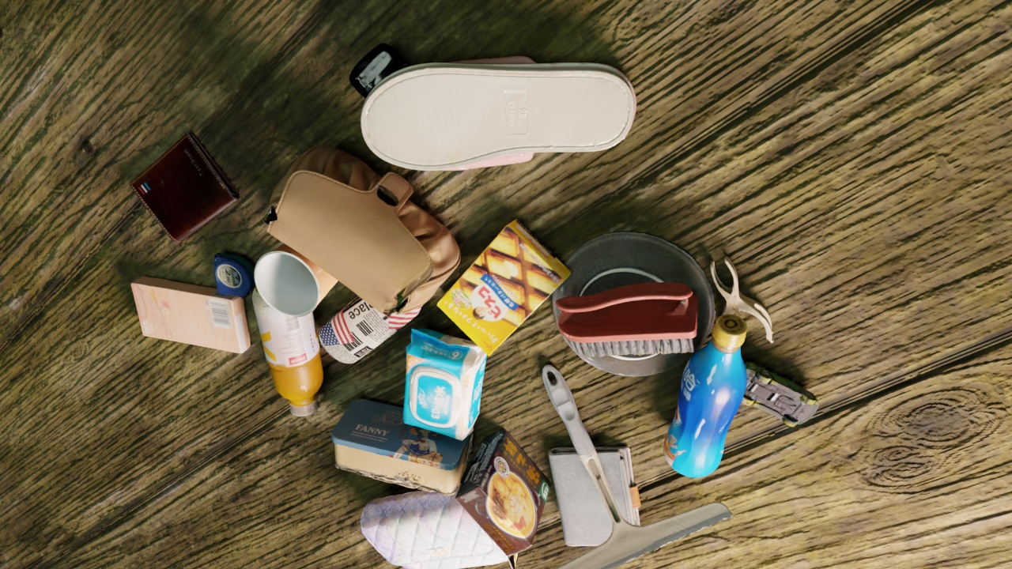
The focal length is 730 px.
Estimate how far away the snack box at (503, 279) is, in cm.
81.7
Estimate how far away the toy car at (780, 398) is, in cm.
78.4
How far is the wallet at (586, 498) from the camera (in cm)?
91.3
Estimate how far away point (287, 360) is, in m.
0.896
